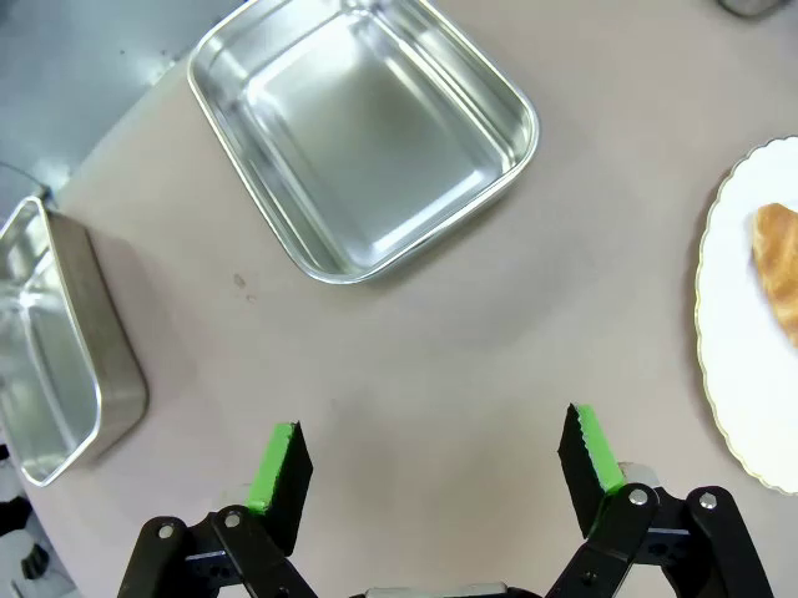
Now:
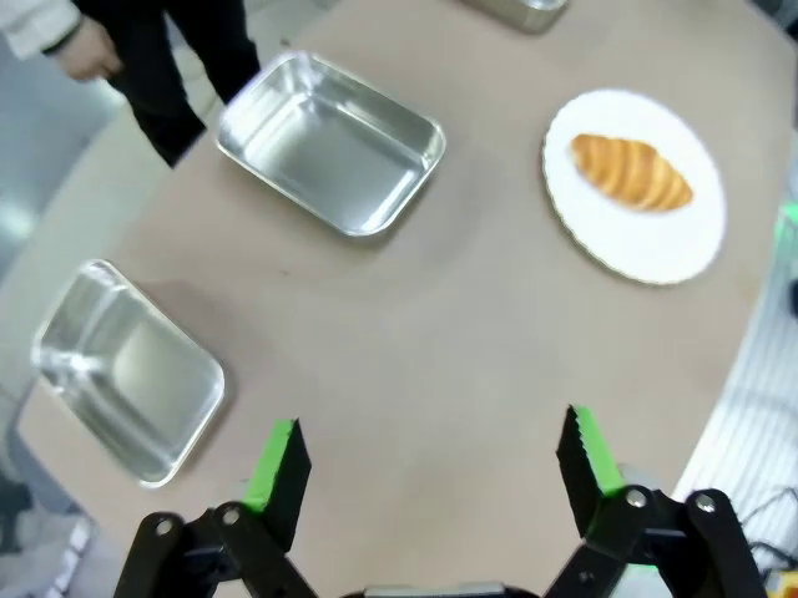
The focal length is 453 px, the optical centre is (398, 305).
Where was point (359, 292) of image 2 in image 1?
[332, 345]
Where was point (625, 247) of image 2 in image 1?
[769, 420]
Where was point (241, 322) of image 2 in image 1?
[174, 324]
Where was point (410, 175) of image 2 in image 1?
[478, 177]
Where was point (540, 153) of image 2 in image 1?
[705, 213]
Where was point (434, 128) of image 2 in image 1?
[530, 115]
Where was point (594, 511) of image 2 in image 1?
on the gripper
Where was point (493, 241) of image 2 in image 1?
[573, 338]
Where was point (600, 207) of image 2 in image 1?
[763, 340]
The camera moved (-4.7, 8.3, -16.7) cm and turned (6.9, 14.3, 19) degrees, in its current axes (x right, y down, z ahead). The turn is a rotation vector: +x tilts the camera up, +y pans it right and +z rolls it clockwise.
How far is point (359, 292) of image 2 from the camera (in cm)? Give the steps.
Match in image 1: (332, 345)
Lens distortion: small
Corrected for the turn = (332, 345) rotated by (-6.9, -14.3, -19) degrees = (237, 446)
Shift in y = 446 - 292 = 154 px
Pixels from centre = 446 - 305 = 141 px
Depth = (focal length · move down - pixels from centre · move ahead) / shift = (453 · 8.3 - 141 · (-16.7)) / 154 = (3759.9 - (-2354.7)) / 154 = 6114.6 / 154 = 39.7 cm
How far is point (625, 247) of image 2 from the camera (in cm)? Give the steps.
Match in image 1: (769, 420)
Lens distortion: too large to triangulate
Depth ≈ 39.8 cm
